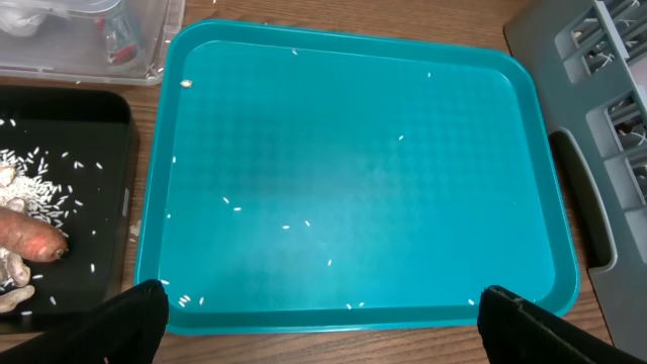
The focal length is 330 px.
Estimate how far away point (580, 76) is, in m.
0.34
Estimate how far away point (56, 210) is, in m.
0.27
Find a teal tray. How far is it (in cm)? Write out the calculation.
Location: (367, 138)
Edges: (149, 177), (555, 177)
Apparent size = 555 - 149 = 406 px
Real size: about 41.1 cm
Depth = focal length * real size / apparent size = 330 * 41.1 / 406 = 33.4 cm
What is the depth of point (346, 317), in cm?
28.4
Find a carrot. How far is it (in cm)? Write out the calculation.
Location: (32, 239)
Edges: (22, 257), (37, 220)
Apparent size = sqrt((37 - 22)^2 + (257 - 220)^2) = 40 px
Real size: about 2.9 cm
Depth = focal length * real size / apparent size = 330 * 2.9 / 40 = 23.9 cm
